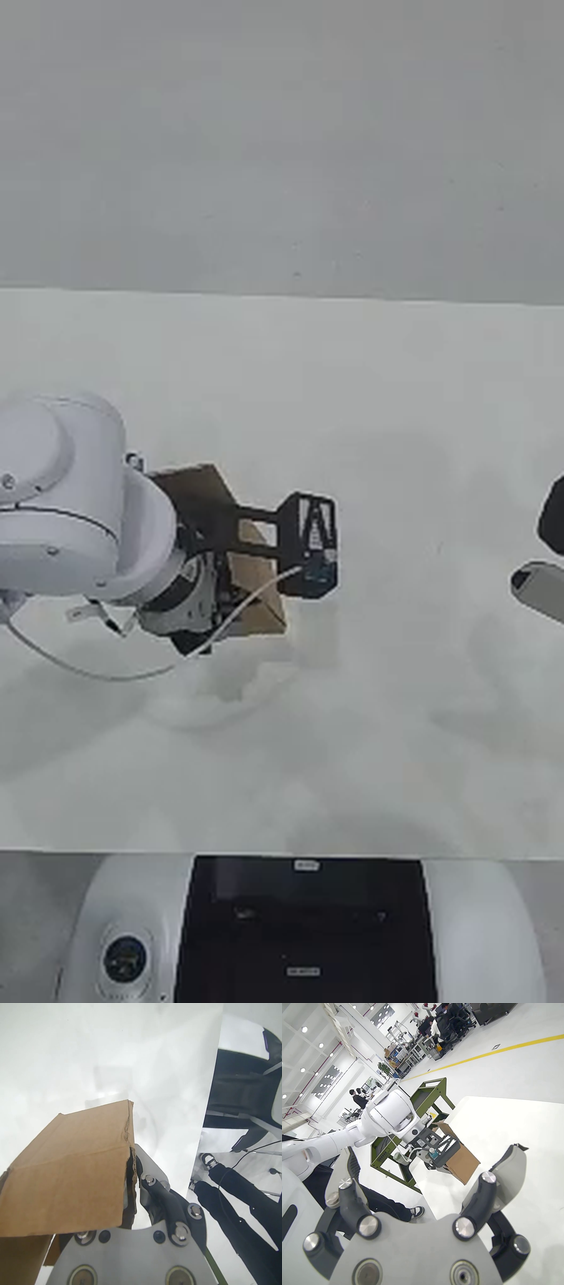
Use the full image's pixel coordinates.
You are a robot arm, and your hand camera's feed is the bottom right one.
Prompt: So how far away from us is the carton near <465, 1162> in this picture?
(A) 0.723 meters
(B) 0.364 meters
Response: (B)

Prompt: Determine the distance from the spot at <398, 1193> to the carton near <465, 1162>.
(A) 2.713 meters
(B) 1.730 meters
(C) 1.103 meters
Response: (B)

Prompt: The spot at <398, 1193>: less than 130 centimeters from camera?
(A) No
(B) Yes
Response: (A)

